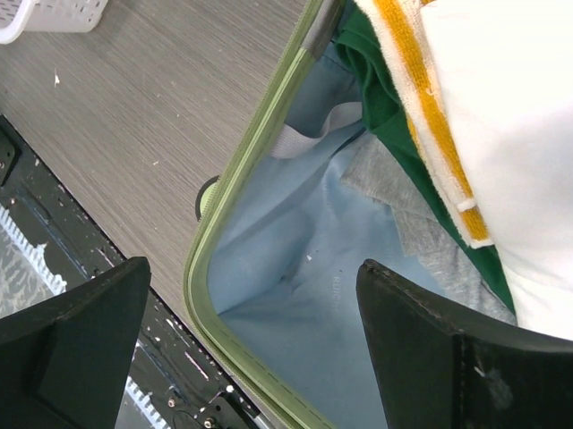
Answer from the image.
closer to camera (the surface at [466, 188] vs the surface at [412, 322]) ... The surface at [412, 322]
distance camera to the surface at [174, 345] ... 0.422 metres
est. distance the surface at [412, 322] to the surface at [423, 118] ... 0.131 metres
